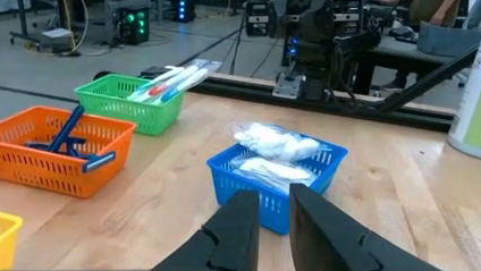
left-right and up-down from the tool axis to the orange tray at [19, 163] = 24.8 cm left / 11.3 cm down
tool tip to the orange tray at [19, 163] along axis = 26.4 cm
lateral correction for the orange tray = 24.8 cm left
